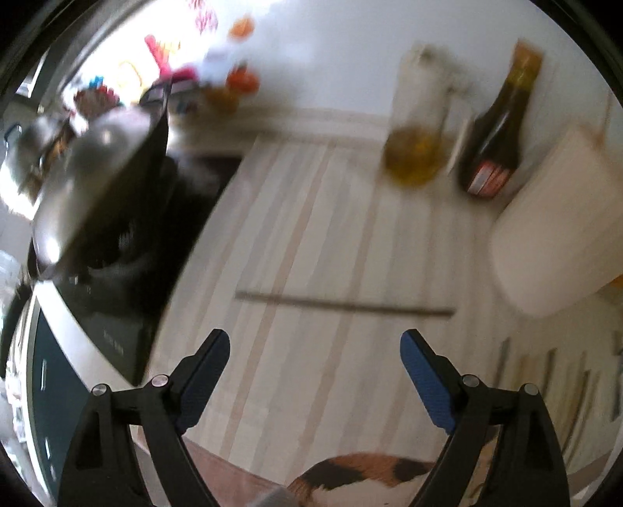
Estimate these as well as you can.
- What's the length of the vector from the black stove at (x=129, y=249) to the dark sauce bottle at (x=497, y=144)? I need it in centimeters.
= 49.7
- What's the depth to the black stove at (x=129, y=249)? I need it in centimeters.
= 27.4
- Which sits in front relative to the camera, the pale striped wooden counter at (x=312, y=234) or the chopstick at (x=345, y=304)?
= chopstick
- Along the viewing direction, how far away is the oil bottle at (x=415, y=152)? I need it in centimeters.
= 25.0
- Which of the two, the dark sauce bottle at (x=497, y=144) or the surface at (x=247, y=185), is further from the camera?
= surface at (x=247, y=185)
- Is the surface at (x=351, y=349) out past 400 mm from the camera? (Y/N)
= N
